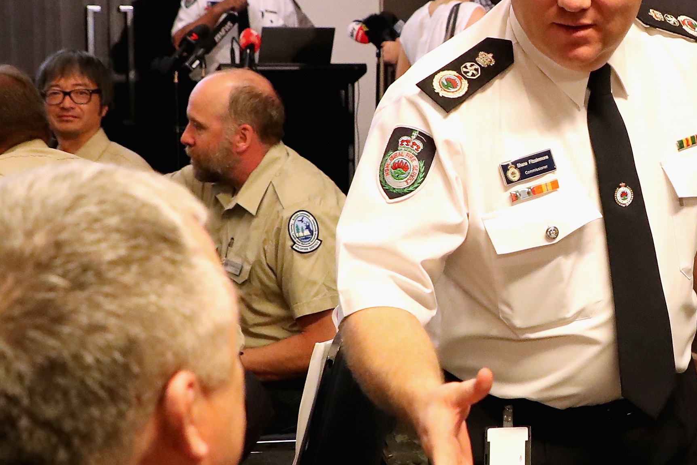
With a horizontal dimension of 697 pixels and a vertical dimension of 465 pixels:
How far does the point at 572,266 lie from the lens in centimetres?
164

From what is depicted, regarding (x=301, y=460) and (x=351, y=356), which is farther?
(x=301, y=460)

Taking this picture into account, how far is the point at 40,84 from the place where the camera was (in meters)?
4.28

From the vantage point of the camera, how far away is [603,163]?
1.66m

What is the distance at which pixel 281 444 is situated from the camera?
2.68 metres

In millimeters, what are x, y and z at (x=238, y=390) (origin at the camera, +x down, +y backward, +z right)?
(114, -864, -79)

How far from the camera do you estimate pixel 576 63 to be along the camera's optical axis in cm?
163

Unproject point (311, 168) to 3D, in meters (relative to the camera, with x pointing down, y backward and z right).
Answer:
(-0.18, -3.33, -0.10)

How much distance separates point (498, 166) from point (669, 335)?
0.32m

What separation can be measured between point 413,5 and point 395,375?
6.35m

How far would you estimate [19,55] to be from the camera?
729cm

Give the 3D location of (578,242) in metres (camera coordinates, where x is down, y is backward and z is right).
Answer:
(0.01, -1.64, 0.31)

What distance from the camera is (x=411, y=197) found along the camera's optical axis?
159cm

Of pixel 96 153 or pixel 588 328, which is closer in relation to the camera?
pixel 588 328

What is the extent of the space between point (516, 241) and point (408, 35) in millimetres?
4743

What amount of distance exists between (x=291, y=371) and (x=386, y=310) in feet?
4.90

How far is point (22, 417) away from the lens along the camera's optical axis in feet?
2.40

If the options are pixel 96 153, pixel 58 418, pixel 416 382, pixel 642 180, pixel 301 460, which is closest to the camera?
pixel 58 418

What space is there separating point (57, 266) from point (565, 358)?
1.01 m

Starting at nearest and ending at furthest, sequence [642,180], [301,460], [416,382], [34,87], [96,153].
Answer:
1. [416,382]
2. [642,180]
3. [301,460]
4. [34,87]
5. [96,153]

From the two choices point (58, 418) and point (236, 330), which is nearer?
point (58, 418)

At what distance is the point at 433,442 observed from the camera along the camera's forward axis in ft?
4.29

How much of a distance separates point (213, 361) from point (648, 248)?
99 cm
